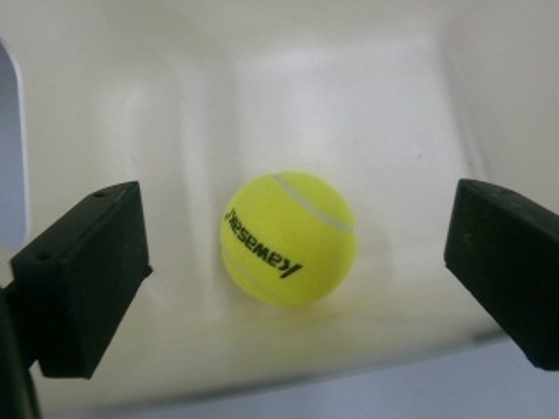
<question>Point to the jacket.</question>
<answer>not in the image</answer>
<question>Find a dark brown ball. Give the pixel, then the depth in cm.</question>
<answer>can't see any dark brown ball</answer>
